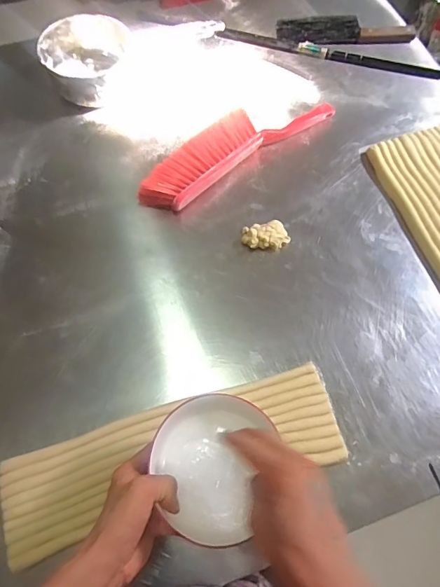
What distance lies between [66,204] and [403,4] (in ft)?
6.319

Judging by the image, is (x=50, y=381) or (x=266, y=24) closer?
(x=50, y=381)

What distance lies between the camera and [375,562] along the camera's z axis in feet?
3.815

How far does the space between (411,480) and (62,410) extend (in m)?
0.472

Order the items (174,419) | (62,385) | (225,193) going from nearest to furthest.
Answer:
(174,419)
(62,385)
(225,193)

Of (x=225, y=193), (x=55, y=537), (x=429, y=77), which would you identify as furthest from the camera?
(x=429, y=77)

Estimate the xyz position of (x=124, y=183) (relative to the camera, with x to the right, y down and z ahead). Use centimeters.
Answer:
(-17.0, -19.7, 71.3)

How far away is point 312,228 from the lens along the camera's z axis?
0.676m

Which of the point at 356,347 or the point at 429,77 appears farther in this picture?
the point at 429,77

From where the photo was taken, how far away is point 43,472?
505 millimetres

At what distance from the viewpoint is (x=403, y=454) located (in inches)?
20.84

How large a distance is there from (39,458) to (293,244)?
48.1cm

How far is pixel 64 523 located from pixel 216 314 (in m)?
0.335

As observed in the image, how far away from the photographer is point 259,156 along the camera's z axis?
739 millimetres

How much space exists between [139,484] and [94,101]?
2.269ft

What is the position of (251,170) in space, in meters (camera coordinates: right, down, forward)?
(0.056, -0.223, 0.724)

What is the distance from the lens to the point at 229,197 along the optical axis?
2.310 ft

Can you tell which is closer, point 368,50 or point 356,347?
point 356,347

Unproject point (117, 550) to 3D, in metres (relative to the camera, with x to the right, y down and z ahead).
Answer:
(-0.087, 0.217, 0.338)

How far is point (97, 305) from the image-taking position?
0.618 metres

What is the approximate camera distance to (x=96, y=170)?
72.8 cm

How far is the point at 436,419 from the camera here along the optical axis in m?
0.551

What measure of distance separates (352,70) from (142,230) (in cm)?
56.4
